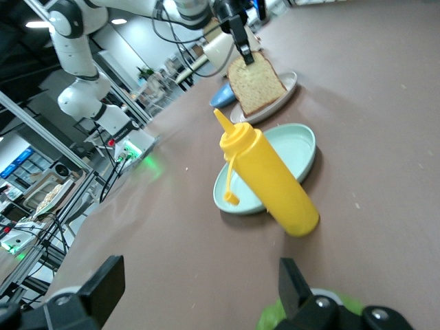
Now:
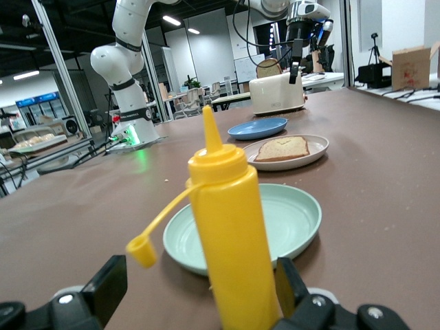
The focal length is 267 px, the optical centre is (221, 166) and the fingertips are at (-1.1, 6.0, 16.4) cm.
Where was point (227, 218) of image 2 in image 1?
[260, 164]
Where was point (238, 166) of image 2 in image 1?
[251, 132]
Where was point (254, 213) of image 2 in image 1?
[273, 154]
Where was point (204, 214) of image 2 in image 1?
[245, 171]
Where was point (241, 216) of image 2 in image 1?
[267, 159]
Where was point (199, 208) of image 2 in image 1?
[240, 169]
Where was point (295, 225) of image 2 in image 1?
[300, 149]
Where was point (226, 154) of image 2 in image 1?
[241, 129]
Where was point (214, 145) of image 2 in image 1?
[228, 127]
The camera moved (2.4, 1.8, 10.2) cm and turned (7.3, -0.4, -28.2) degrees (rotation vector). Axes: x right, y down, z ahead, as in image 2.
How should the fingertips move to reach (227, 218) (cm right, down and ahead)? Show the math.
In image 1: (260, 164)
Lens distortion: small
With the camera's turn undone = (260, 164) rotated by (-7.3, 0.4, 28.2) degrees = (250, 216)
Parallax in x = 250 - 227 = 23 px
Pixels from centre = 250 - 221 = 29 px
Depth = (focal length · move right - pixels from centre · move ahead) / parallax = (267 · 2.4 - 29 · 10.2) / 23 = (640.8 - 295.8) / 23 = 345 / 23 = 15.0 cm
Right of the camera = (x - centre x) · depth / focal length = (227 - 221) · 15.0 / 267 = 0.3 cm
Down from the camera = (y - centre y) · depth / focal length = (218 - 166) · 15.0 / 267 = 2.9 cm
From the fingertips = (right, down, depth) - fingertips = (0.3, 2.9, 15.0) - (-1.1, 6.0, 16.4) = (1.4, -3.1, -1.4) cm
Between the fingers? no
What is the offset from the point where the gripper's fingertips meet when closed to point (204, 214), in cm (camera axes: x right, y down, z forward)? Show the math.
In image 1: (245, 171)
Lens distortion: small
With the camera's turn undone = (245, 171) rotated by (-7.3, 0.4, 28.2) degrees = (234, 215)
Parallax in x = 234 - 204 = 30 px
Pixels from centre = 234 - 221 = 13 px
Depth = (focal length · move right - pixels from centre · move ahead) / parallax = (267 · 2.4 - 13 · 10.2) / 30 = (640.8 - 132.6) / 30 = 508.2 / 30 = 16.9 cm
Right of the camera = (x - centre x) · depth / focal length = (204 - 221) · 16.9 / 267 = -1.1 cm
Down from the camera = (y - centre y) · depth / focal length = (214 - 166) · 16.9 / 267 = 3.0 cm
From the fingertips = (right, down, depth) - fingertips = (-1.1, 3.0, 16.9) - (-1.1, 6.0, 16.4) = (0.0, -3.0, 0.5) cm
Between the fingers? no
